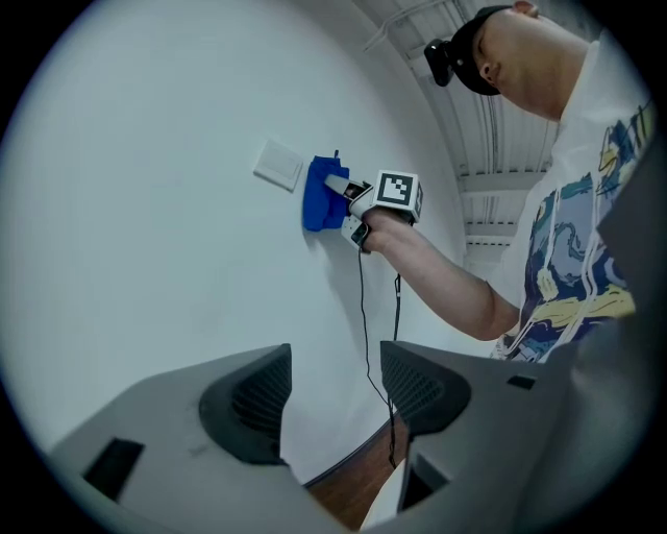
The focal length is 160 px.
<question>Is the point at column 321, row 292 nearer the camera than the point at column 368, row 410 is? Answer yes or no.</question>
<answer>Yes</answer>
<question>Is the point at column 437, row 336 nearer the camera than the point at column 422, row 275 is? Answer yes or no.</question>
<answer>No</answer>
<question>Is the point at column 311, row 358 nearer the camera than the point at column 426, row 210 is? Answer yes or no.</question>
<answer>Yes</answer>
